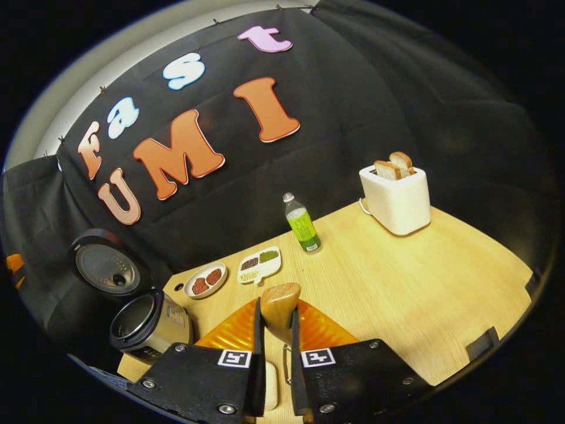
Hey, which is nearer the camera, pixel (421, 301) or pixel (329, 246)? pixel (421, 301)
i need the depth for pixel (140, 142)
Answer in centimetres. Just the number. 61.5
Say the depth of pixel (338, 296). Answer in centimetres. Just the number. 35.4
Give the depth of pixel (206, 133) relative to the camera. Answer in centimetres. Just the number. 63.9
